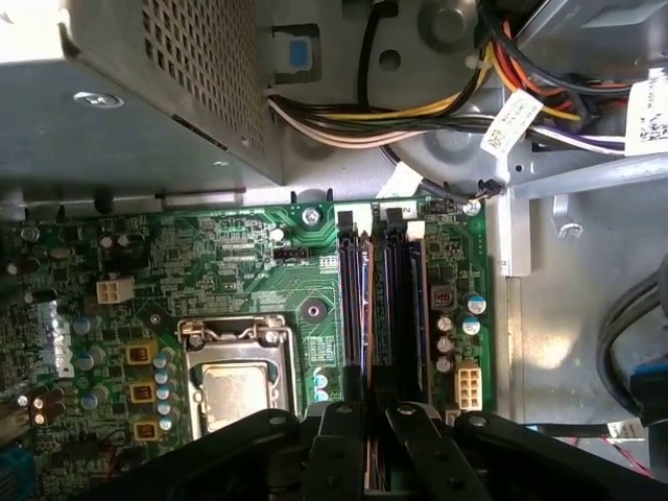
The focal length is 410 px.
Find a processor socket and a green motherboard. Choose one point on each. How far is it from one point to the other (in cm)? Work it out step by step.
Processor socket: pixel (240, 357), depth ≈ 18.9 cm
Green motherboard: pixel (115, 300), depth ≈ 18.4 cm
Gap in the image plane ≈ 6.1 cm
Depth gap = 18.9 − 18.4 = 0.5 cm
Distance = √(gap in the image plane² + depth gap²) = √(6.1² + 0.5²) = 6.1 cm
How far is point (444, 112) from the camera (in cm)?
18.3
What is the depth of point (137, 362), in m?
0.187
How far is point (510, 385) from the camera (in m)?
0.206
